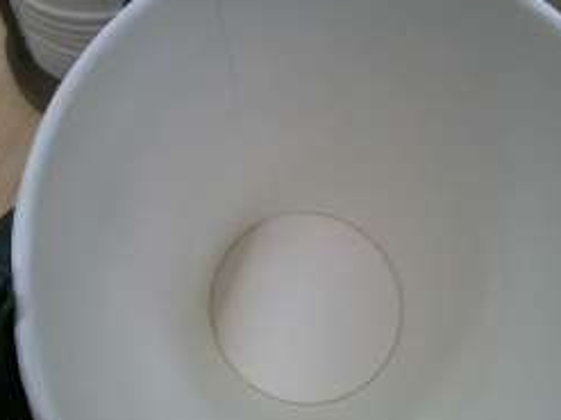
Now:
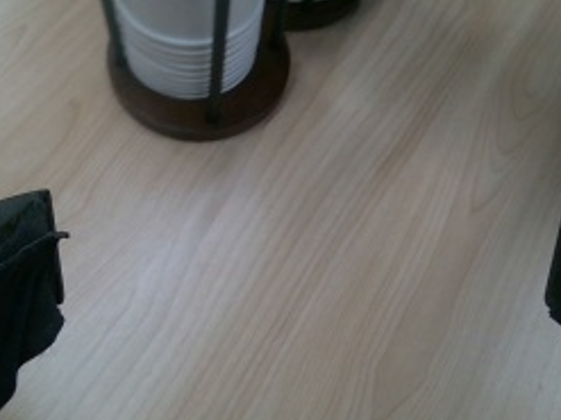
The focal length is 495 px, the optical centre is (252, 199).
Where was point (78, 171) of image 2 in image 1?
out of view
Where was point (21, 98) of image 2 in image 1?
out of view
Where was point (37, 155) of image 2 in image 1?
out of view
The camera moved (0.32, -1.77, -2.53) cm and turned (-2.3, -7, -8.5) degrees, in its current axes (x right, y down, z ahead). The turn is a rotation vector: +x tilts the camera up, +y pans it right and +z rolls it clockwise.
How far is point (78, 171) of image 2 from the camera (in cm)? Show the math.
Same point in image 1: out of view, so can't triangulate
Estimated depth ≈ 26.4 cm
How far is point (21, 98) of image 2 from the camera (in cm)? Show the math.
Same point in image 1: out of view, so can't triangulate
Estimated depth ≈ 27.9 cm
